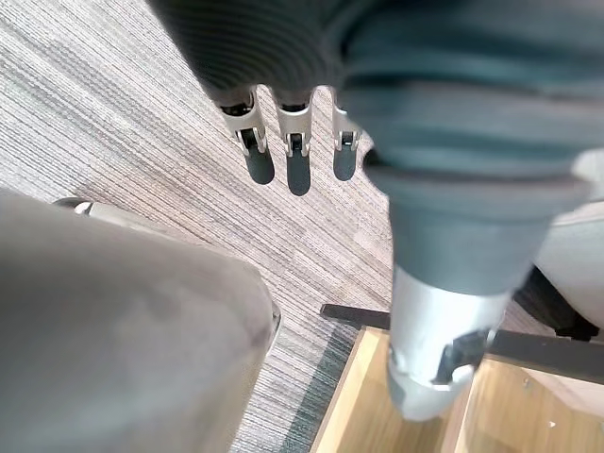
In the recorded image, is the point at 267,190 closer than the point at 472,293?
No

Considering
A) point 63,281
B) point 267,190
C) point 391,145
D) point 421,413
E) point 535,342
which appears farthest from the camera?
point 267,190

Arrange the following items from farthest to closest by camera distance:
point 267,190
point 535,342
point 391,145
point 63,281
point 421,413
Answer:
1. point 267,190
2. point 535,342
3. point 63,281
4. point 421,413
5. point 391,145

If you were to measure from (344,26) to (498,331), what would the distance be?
0.262m

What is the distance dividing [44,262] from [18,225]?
1.77 inches

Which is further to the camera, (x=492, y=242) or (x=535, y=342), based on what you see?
(x=535, y=342)

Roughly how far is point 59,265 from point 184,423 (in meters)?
0.073

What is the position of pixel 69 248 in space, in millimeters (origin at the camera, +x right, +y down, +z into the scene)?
(-101, 6, 118)

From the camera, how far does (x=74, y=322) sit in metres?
0.084

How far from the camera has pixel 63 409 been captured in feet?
0.303

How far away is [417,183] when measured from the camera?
0.151 feet

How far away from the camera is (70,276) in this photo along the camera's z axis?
9.6 centimetres

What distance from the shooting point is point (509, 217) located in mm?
45

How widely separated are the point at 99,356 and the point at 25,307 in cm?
2.4

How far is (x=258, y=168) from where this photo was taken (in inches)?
6.15

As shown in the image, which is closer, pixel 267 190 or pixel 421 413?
pixel 421 413

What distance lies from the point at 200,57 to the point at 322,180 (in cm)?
45.9

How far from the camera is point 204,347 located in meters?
0.133

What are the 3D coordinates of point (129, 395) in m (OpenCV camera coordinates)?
(-0.057, 0.051, 0.090)

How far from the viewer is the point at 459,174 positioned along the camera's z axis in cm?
4.3

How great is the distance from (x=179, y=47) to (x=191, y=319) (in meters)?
0.110

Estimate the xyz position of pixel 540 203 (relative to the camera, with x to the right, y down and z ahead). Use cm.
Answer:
(3.6, -0.5, 4.4)

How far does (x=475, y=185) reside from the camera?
0.142 ft
